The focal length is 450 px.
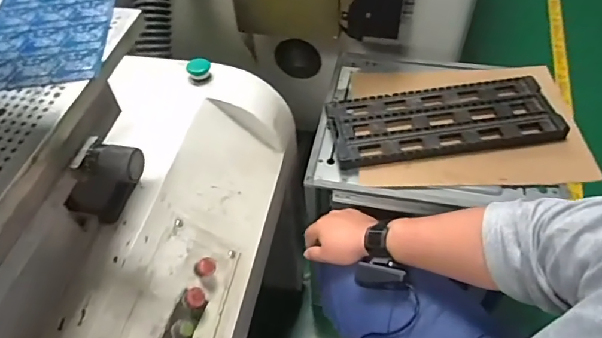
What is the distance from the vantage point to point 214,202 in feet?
2.106

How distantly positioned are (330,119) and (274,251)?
1.545ft

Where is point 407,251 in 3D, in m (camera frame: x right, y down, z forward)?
(0.144, 0.112, 0.618)

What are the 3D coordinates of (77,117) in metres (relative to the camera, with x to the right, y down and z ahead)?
(-0.210, -0.048, 0.427)

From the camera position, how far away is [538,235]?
46.9 cm

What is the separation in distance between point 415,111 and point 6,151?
2.354 feet

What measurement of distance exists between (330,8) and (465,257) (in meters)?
0.637

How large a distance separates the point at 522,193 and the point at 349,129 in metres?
0.331

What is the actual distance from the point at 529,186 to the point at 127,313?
0.687 m

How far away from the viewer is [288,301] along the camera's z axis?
1.291 meters

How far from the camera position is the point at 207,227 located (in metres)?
0.622

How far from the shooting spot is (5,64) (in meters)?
0.458

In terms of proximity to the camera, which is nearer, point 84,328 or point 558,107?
point 84,328

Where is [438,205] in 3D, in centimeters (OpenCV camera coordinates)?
(24.7, 6.6, 81.4)

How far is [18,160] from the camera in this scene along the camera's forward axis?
0.375 metres

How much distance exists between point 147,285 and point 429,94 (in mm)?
665

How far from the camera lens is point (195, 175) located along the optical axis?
0.639 metres

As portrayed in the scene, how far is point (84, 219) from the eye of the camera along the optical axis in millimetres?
541

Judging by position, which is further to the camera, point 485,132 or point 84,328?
point 485,132

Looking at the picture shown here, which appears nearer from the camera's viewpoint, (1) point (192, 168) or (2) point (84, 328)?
(2) point (84, 328)

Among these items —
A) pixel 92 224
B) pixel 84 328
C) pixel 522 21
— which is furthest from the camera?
pixel 522 21

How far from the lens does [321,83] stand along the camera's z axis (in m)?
1.379

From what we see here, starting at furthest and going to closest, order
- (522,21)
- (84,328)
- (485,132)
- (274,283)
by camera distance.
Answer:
(522,21) → (274,283) → (485,132) → (84,328)
